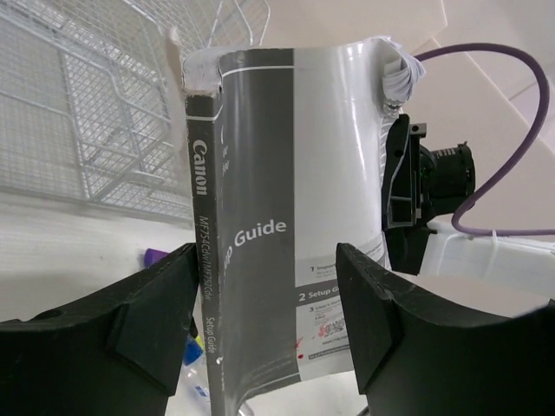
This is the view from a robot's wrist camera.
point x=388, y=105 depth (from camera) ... 19.6 centimeters
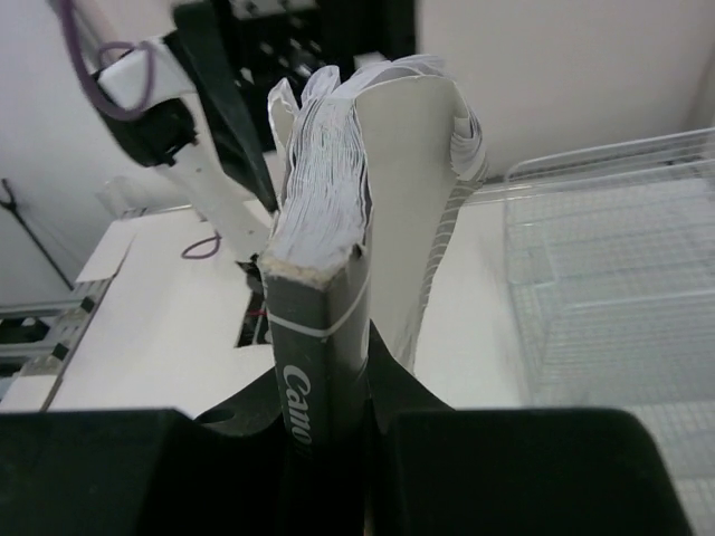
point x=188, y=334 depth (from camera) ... 83.2 centimeters
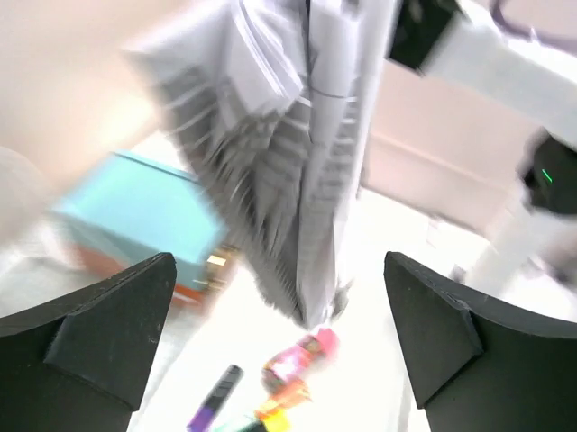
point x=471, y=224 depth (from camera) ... 84.7 centimeters
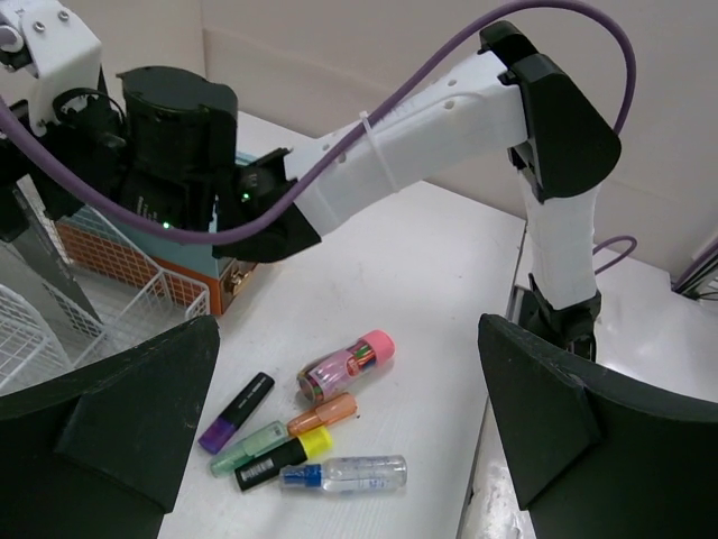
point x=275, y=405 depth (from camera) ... 51.6 centimeters
